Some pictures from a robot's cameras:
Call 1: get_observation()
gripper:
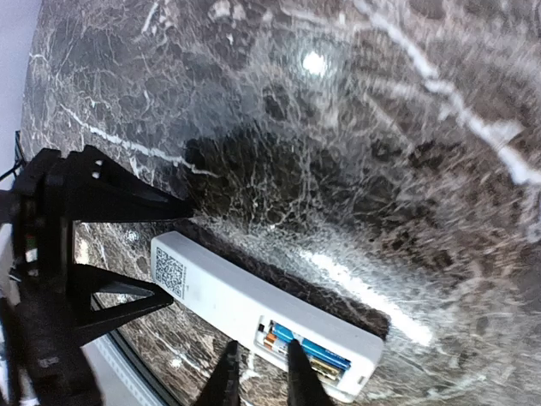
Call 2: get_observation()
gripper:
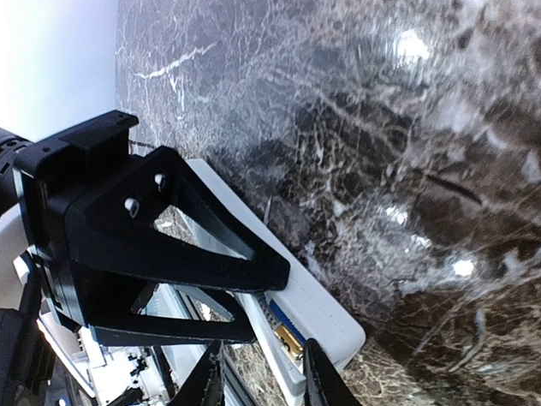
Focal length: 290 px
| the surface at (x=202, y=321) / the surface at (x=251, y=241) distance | 2 in. |
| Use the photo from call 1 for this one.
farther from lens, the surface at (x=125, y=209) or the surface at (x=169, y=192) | The surface at (x=169, y=192). |
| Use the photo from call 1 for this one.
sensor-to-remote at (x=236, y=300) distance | 6 in. |
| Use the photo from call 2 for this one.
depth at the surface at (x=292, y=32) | 4 in. |
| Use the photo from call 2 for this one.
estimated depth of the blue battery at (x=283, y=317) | 4 in. |
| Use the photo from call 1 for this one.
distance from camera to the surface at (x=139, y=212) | 6 in. |
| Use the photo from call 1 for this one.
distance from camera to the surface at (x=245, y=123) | 6 in. |
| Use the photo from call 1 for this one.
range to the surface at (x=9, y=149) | 19 in. |
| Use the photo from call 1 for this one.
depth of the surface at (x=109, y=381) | 15 in. |
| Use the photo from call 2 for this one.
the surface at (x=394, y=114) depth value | 3 in. |
